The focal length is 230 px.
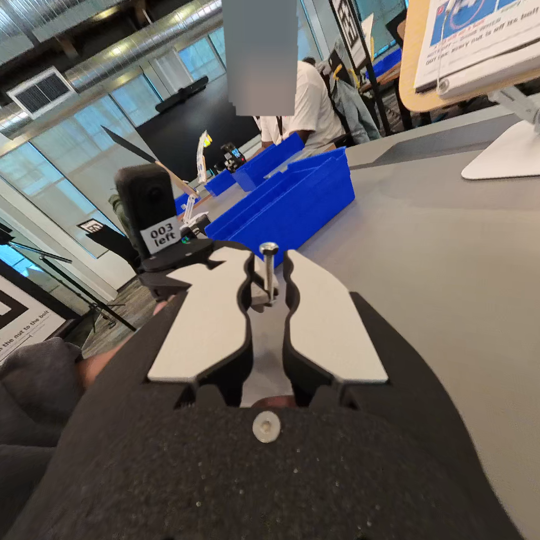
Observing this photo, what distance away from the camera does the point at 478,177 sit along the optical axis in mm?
313

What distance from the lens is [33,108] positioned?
3063 millimetres

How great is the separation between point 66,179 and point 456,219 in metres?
5.64

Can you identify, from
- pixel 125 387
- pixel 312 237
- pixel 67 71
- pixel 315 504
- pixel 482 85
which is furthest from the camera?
pixel 67 71

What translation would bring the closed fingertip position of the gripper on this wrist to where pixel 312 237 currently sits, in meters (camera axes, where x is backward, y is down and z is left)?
(-0.301, -0.055, -0.084)

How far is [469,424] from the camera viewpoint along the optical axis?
0.474 ft

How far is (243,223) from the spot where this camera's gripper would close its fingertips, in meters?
0.45

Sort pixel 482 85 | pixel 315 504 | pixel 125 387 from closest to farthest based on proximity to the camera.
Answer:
pixel 315 504 → pixel 125 387 → pixel 482 85

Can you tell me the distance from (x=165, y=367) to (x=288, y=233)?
37.1 centimetres

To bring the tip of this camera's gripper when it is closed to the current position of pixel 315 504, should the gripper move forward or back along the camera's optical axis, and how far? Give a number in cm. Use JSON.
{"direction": "back", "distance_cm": 10.4}

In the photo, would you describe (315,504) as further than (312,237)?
No

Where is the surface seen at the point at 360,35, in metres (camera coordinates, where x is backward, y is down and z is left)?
(-0.844, -0.873, -0.339)

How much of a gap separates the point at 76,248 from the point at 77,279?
634mm

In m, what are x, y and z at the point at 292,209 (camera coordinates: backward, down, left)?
(-0.403, -0.108, -0.040)

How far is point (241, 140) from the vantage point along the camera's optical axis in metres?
3.83

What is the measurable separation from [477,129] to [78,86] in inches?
192.34

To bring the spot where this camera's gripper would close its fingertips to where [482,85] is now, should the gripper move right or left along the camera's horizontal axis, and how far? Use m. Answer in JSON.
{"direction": "right", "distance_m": 0.220}

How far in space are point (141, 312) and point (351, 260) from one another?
10.912 feet

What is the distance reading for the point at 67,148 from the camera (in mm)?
3956

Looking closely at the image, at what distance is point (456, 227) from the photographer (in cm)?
27.1

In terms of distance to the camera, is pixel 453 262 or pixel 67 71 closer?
pixel 453 262

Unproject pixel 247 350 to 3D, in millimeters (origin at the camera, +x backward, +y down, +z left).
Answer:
(-73, 26, 7)

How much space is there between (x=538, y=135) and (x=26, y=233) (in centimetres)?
558.5

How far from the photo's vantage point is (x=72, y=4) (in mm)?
2166

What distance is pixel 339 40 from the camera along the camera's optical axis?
1092mm

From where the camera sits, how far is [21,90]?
2.95 metres
